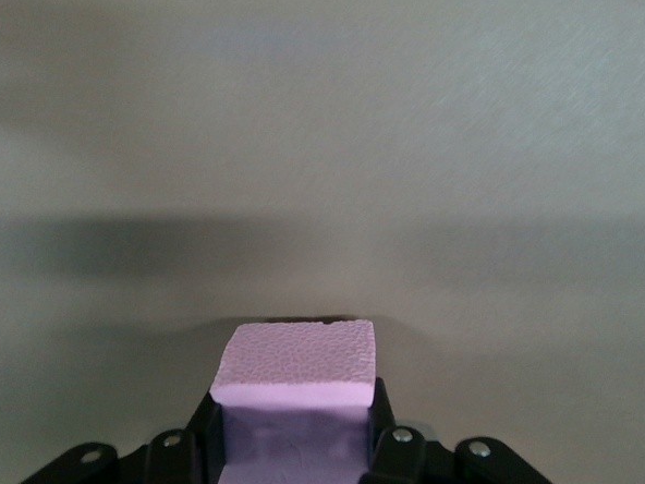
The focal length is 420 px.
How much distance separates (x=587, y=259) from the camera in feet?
0.594

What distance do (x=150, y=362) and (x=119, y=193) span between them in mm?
86

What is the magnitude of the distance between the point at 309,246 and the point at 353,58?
81mm

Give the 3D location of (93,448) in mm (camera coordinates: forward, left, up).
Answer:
(108, 59, -53)

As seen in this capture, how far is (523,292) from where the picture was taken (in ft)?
0.602

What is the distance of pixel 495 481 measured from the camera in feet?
0.308

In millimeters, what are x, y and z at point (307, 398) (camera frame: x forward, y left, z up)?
(135, 5, -50)

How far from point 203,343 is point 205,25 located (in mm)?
148

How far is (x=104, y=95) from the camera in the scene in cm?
19.1

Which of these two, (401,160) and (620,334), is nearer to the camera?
(401,160)

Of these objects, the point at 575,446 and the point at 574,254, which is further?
the point at 575,446

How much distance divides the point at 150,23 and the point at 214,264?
111mm

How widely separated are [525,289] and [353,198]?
85 mm

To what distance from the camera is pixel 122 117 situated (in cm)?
19.2

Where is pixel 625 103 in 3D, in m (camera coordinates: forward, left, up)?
(0.171, -0.125, 0.057)

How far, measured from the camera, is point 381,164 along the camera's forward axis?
17.2cm

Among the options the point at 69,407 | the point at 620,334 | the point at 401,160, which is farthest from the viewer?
the point at 69,407

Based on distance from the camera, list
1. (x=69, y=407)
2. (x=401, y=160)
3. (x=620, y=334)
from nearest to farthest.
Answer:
(x=401, y=160) < (x=620, y=334) < (x=69, y=407)

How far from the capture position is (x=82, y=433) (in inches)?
8.90

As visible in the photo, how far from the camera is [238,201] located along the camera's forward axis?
0.194 metres

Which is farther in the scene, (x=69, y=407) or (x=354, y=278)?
(x=69, y=407)

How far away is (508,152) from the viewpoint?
170mm

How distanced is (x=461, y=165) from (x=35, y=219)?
0.200 metres
